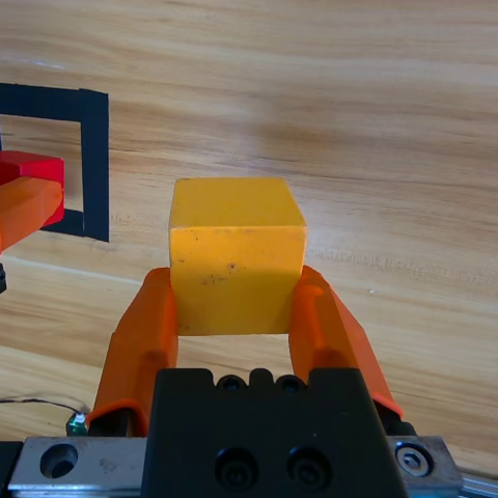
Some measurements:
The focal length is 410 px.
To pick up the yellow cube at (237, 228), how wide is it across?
4.0 cm
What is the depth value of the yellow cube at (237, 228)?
11.8 cm
